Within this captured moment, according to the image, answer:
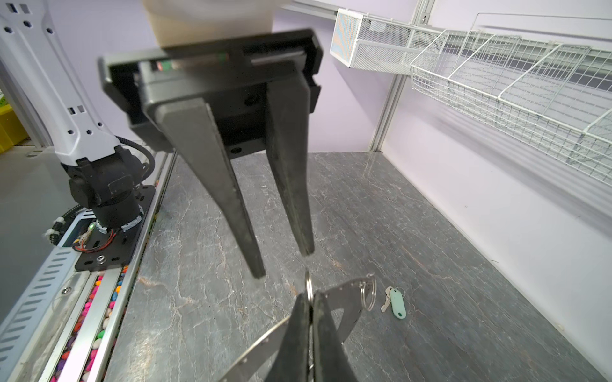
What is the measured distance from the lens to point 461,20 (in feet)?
1.798

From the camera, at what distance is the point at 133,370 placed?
10.51 inches

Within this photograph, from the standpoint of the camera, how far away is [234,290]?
358mm

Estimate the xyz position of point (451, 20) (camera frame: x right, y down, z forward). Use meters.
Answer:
(0.384, -0.413, 0.571)

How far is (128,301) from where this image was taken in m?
0.333

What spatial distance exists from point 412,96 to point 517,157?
360 millimetres

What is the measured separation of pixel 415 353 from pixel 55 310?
0.524m

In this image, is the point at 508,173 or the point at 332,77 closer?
the point at 508,173

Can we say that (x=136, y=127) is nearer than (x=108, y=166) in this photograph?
Yes

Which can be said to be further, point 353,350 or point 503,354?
point 503,354

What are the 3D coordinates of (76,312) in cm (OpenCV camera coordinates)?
(-32.9, 16.7, 30.4)

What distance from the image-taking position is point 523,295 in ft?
1.428

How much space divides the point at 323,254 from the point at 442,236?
31.7 centimetres

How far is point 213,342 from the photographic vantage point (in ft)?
0.984

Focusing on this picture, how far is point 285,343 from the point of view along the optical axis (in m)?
0.070

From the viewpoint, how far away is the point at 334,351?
0.214 ft

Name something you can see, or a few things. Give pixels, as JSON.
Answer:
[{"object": "key ring", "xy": [372, 302]}]

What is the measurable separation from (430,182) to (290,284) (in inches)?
20.77
